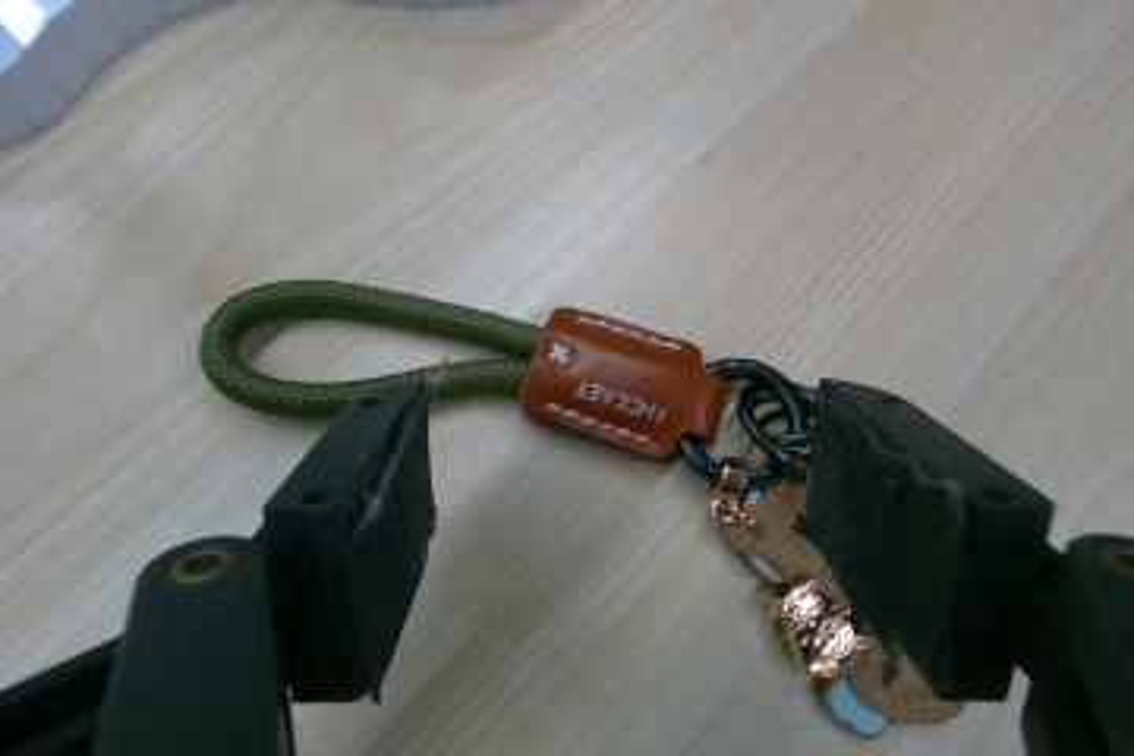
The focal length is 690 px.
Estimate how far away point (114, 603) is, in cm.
12.3
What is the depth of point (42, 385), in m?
0.134
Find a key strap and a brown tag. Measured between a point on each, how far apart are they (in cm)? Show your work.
Key strap: pixel (373, 338), depth ≈ 14.2 cm
Brown tag: pixel (615, 382), depth ≈ 13.0 cm
Gap in the image plane ≈ 5.0 cm
Depth gap = 14.2 - 13.0 = 1.2 cm
Straight-line distance = √(gap in the image plane² + depth gap²) = √(5.0² + 1.2²) = 5.1 cm
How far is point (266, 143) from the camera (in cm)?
15.4
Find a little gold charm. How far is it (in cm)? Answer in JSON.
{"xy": [820, 628], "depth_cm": 12.5}
